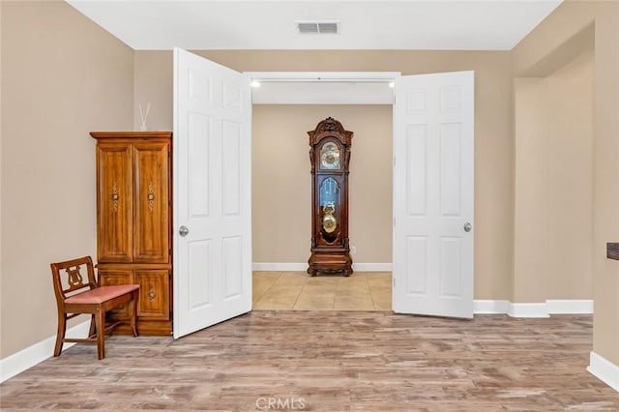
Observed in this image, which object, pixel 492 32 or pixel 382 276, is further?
pixel 382 276

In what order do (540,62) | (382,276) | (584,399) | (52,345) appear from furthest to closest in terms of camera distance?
(382,276) → (540,62) → (52,345) → (584,399)

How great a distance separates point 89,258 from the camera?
9.89ft

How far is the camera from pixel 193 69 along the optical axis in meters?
3.24

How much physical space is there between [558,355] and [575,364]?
0.50ft

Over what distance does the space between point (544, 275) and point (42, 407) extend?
4173 mm

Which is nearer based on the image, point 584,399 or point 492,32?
point 584,399

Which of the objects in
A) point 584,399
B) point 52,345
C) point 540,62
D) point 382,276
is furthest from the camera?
point 382,276

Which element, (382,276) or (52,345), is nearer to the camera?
(52,345)

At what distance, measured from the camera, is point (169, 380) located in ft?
7.92

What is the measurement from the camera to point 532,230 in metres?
3.72

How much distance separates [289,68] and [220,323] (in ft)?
8.60

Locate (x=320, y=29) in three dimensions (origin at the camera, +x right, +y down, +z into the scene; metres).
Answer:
(0.10, -1.60, 3.41)

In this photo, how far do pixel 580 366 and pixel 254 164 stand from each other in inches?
195

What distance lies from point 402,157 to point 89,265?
2.96 m

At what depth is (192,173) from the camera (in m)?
3.26

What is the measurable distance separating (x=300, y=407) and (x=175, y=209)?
1835mm

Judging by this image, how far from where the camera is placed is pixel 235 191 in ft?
12.0

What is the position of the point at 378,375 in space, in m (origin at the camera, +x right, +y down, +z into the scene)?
(0.45, 1.11, 2.45)

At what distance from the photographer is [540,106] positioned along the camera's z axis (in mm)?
3709

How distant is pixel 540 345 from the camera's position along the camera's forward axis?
299cm

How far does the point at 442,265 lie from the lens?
3.68 meters

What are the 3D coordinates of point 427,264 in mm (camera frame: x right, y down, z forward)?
(1162, 579, 3719)
